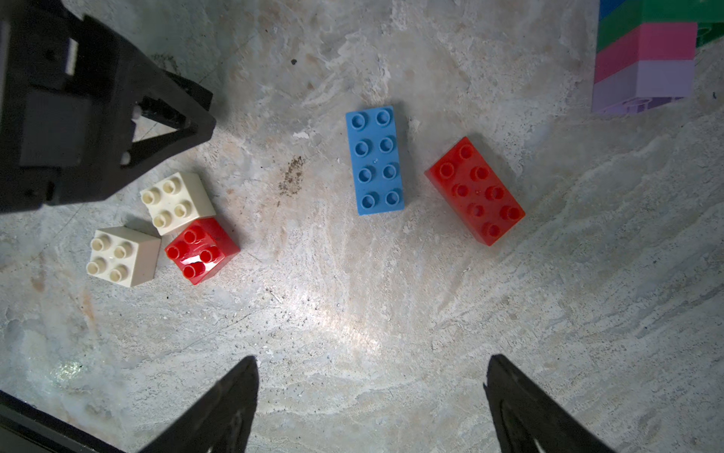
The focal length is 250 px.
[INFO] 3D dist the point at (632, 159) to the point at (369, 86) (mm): 193
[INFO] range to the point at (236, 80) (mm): 183
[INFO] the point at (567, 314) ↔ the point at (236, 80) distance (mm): 291
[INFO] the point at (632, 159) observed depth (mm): 181
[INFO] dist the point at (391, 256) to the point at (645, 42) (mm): 191
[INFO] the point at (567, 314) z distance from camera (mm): 190
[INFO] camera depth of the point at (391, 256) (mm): 190
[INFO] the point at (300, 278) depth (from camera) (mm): 194
